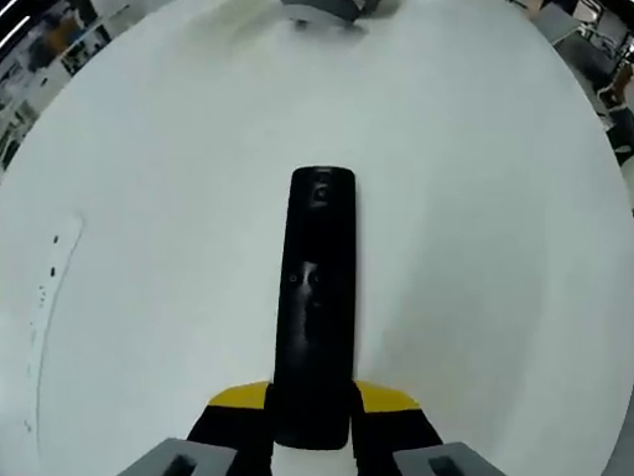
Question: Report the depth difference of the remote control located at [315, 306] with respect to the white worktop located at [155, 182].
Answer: My estimate is -54 millimeters.

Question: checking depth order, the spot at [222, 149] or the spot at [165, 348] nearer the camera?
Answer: I'd say the spot at [165, 348].

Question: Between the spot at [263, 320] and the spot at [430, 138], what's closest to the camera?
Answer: The closer one is the spot at [263, 320].

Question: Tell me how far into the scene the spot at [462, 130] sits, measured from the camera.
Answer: Its depth is about 175 millimeters.

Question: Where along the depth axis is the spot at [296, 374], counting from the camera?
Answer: It's roughly 105 millimeters from the lens.

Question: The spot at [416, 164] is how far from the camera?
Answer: Roughly 163 millimeters.

